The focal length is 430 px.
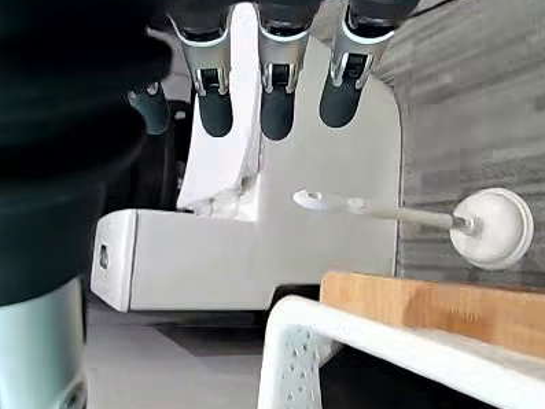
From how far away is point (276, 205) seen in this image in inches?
29.39

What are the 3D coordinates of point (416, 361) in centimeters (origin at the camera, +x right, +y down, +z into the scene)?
(6.8, 7.5, 20.8)

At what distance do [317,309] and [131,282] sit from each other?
425 mm

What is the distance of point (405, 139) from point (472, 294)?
0.618m

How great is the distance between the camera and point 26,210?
6.0 centimetres

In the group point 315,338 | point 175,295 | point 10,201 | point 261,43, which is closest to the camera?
point 10,201

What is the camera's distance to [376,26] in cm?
13.1

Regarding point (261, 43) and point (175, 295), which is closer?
point (261, 43)

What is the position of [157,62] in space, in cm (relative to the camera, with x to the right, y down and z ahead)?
(-1.7, -2.1, 6.4)

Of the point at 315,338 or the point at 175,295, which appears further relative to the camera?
the point at 175,295

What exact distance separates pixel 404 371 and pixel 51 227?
25.3cm

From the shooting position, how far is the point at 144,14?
0.061 metres

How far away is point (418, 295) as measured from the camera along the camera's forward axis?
1.198ft

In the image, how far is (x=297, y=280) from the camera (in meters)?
0.750

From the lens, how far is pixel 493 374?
0.177 meters

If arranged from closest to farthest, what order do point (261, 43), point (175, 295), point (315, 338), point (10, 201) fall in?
point (10, 201) < point (261, 43) < point (315, 338) < point (175, 295)

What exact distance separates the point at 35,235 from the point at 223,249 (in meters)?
0.635

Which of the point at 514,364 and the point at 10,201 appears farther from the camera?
the point at 514,364

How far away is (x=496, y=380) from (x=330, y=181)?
2.106 ft

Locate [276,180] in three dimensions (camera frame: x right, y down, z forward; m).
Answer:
(0.006, -0.041, 0.753)

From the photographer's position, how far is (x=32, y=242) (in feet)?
0.210

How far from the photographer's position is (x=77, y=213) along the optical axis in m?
0.068

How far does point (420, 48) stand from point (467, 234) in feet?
1.258
